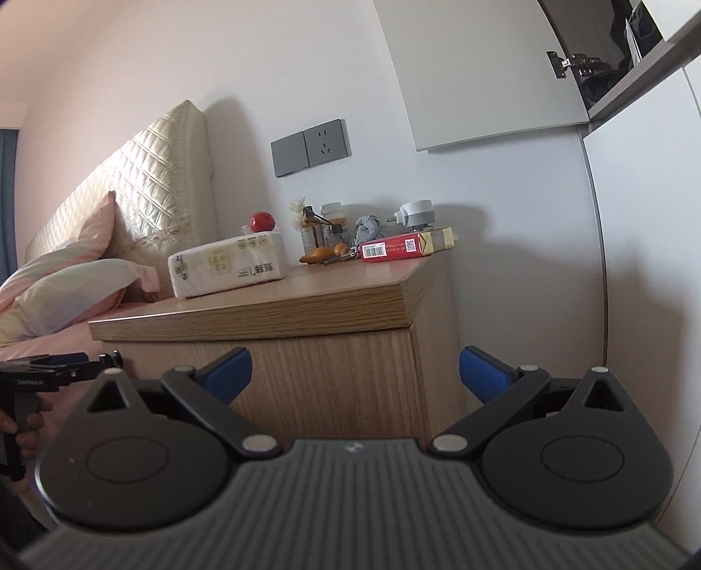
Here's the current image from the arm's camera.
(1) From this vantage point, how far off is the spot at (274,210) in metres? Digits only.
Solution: 0.695
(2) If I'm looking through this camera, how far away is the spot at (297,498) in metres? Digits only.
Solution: 0.042
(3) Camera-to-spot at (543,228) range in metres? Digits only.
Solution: 0.523
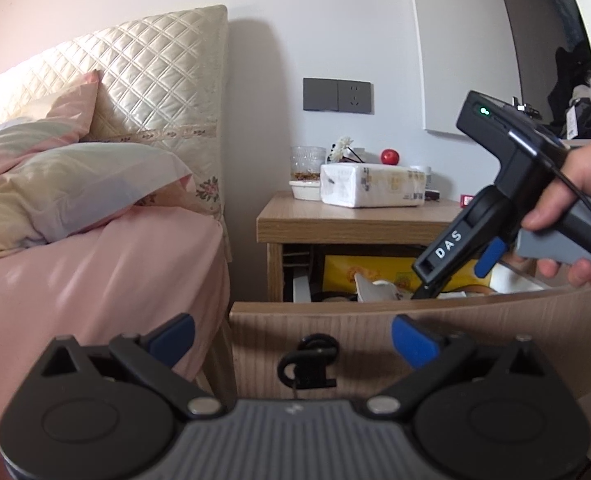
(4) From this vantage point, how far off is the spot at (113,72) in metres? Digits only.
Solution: 0.516
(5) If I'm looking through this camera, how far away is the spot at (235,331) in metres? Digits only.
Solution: 0.155
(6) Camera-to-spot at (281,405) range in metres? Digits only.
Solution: 0.059
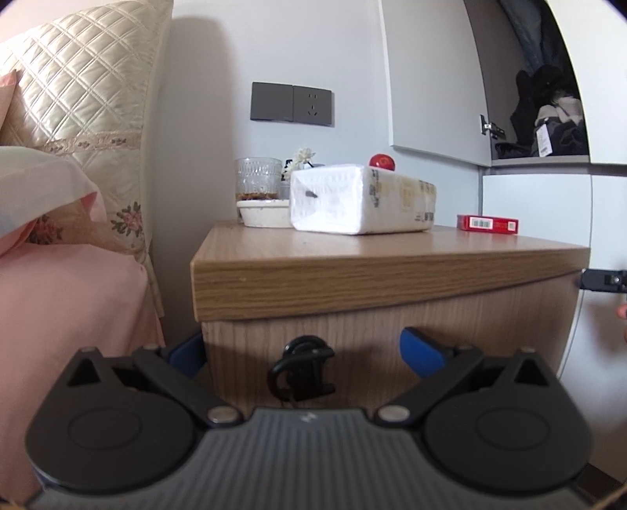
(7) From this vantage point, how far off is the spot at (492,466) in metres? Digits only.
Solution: 0.037
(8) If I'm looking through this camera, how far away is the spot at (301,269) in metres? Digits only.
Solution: 0.116
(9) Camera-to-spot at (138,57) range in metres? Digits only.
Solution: 0.320
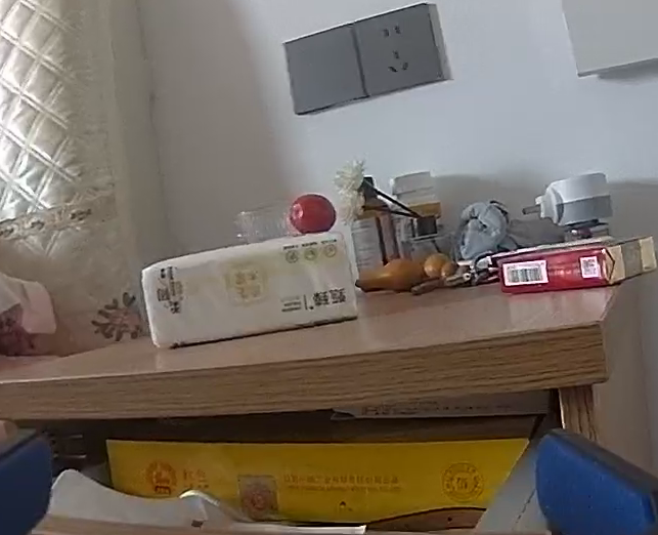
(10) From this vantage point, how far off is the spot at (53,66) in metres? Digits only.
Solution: 0.809
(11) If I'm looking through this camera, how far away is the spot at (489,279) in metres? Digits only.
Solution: 0.577
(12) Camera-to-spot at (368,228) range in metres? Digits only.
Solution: 0.734
